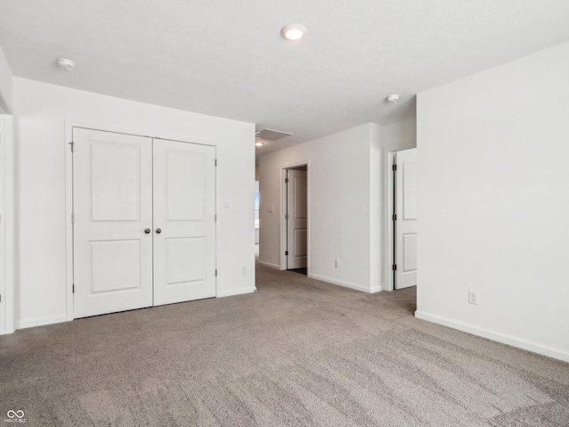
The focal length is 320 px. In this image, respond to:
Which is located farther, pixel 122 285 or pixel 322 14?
pixel 122 285

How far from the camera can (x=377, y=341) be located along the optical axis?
8.81ft

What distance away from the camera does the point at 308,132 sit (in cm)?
485

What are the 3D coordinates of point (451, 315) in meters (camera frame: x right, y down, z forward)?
(1.60, 0.97, 3.04)

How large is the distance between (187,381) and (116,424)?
1.61 ft

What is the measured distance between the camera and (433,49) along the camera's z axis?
2.43 m

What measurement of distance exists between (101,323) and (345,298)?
2.78m

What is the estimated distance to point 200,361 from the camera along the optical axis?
2.34 m

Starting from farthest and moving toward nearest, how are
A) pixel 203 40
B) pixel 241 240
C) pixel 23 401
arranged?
pixel 241 240 → pixel 203 40 → pixel 23 401

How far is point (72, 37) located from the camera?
227 centimetres

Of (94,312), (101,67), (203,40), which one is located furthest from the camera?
(94,312)

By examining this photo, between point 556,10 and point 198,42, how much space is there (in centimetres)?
234

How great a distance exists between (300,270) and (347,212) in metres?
1.95

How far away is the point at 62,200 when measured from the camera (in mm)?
3150

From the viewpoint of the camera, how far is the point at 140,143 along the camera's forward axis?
11.8ft

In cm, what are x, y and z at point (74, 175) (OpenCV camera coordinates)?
(-213, -39, 322)

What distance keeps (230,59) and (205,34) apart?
372 mm

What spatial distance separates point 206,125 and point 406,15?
2.71 metres

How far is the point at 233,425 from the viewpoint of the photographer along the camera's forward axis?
1.62m

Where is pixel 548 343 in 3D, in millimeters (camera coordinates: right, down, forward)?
(2007, 986, 2407)

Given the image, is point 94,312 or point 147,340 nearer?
point 147,340

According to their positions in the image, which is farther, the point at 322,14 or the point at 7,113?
the point at 7,113

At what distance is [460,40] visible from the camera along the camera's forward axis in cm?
230
